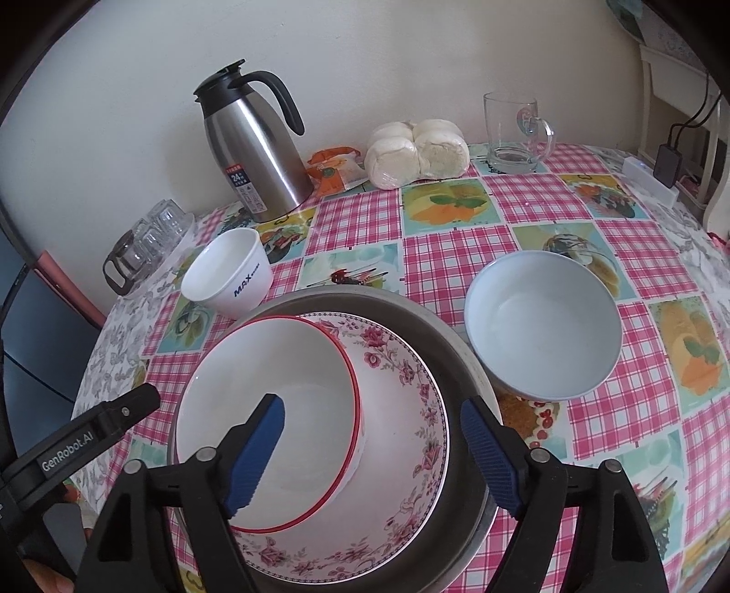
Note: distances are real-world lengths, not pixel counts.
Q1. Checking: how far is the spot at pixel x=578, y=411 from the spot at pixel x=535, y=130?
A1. 34.7 centimeters

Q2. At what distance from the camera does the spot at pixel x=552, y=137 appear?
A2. 24.6 centimeters

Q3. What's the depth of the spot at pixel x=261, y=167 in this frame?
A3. 35.4 centimeters

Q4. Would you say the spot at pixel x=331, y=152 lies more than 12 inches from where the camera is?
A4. yes

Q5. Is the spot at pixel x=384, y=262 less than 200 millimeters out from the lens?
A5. no

